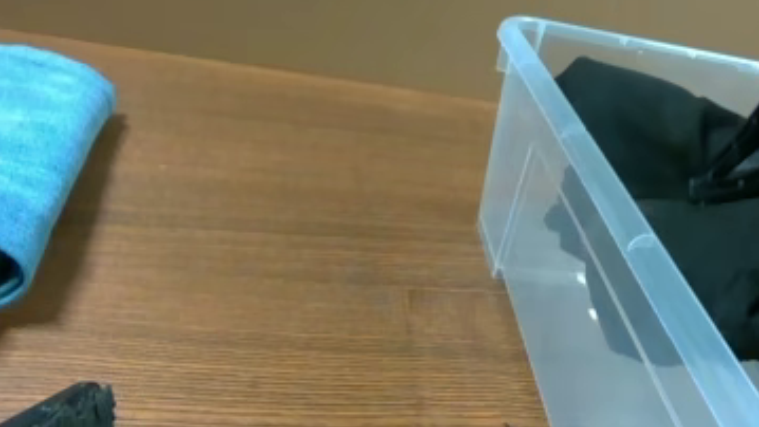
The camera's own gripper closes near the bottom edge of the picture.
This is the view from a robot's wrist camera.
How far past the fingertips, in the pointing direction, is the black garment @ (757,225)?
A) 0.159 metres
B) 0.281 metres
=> A
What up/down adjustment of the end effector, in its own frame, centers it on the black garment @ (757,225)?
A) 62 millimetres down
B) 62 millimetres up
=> A
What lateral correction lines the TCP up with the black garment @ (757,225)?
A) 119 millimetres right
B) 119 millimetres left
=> A
